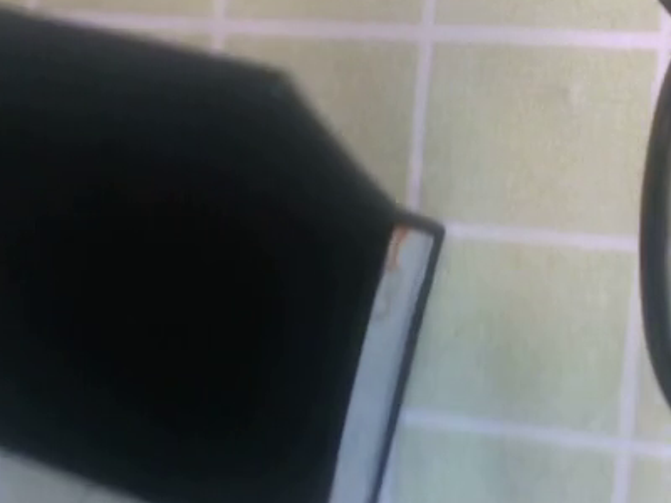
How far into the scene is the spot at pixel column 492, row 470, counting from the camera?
About 206 mm
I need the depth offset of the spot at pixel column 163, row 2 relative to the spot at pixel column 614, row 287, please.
About 38 mm
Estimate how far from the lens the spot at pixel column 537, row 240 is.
About 206 mm
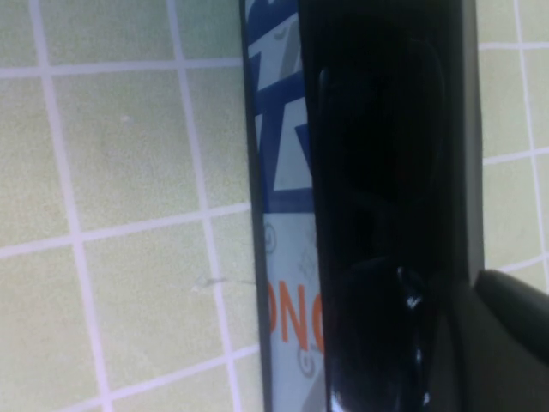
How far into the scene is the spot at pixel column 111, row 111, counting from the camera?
About 160 mm
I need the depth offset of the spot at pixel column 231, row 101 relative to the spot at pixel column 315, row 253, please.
About 37 mm
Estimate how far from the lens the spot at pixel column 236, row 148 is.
About 179 mm
